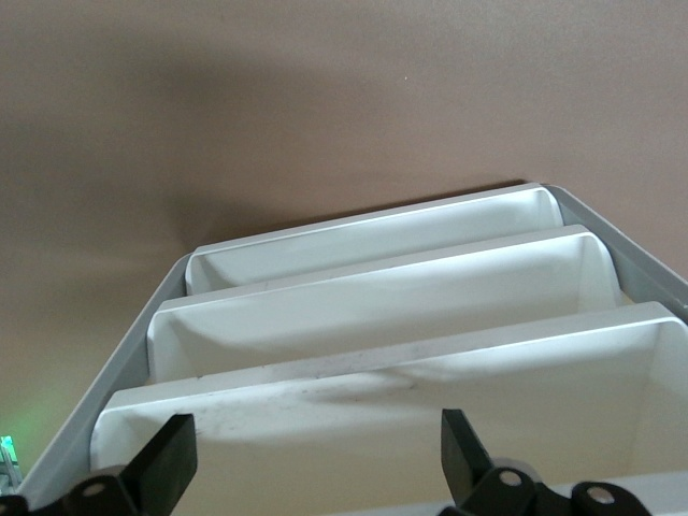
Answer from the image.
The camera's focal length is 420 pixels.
[request] Camera distance of the drawer @ (387,403)? Round it. Tell me briefly.
[reply] Close to 18 cm.
[request] The drawer @ (387,403) is how far from the spot at (224,257)? Round it. Tell me briefly.
[reply] Close to 18 cm.
[request] Find the distance between the spot at (74,395) and the camera. Round it. Tell me briefly.
[reply] Roughly 40 cm.
[request] please estimate depth for the spot at (224,257)
Round it. Tell me briefly.
[reply] 30 cm or so.
[request] Depth estimate for the spot at (554,57), please. Round it. Tell me briefly.
[reply] That's 25 cm.
[request] From this vantage point, how far off is the spot at (621,452)? Round it. Tell me briefly.
[reply] That's 20 cm.
